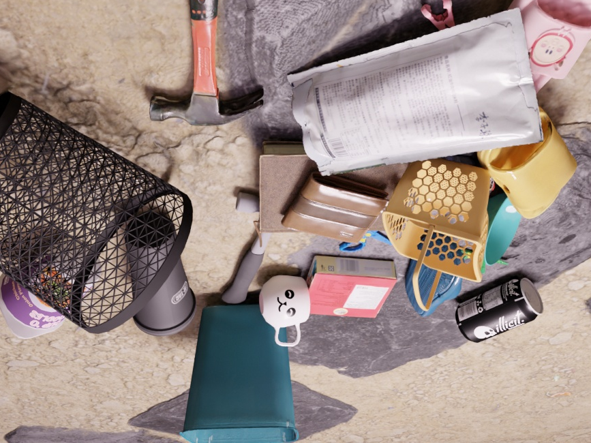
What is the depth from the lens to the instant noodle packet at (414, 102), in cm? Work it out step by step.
Opposite edges: (293, 115), (531, 71)
True span parallel to the image plane ~ 27.6 cm
Span in the image = sqrt((531 - 293)**2 + (115 - 71)**2) = 242 px
Focal length ~ 630 px
Depth = focal length * true span / span in the image = 630 * 27.6 / 242 = 71.9 cm
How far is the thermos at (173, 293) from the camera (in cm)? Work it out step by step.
Opposite edges: (152, 210), (163, 335)
True span parallel to the image plane ~ 19.8 cm
Span in the image = sqrt((163 - 152)**2 + (335 - 210)**2) = 125 px
Depth = focal length * true span / span in the image = 630 * 19.8 / 125 = 99.8 cm
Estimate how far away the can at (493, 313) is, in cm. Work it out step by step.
Opposite edges: (457, 326), (538, 292)
True span parallel to the image plane ~ 16.2 cm
Span in the image = sqrt((538 - 457)**2 + (326 - 292)**2) = 88 px
Depth = focal length * true span / span in the image = 630 * 16.2 / 88 = 116.0 cm
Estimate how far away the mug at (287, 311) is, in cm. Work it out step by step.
Opposite edges: (284, 275), (284, 347)
True span parallel to the image plane ~ 12.3 cm
Span in the image = 347 - 275 = 72 px
Depth = focal length * true span / span in the image = 630 * 12.3 / 72 = 107.6 cm
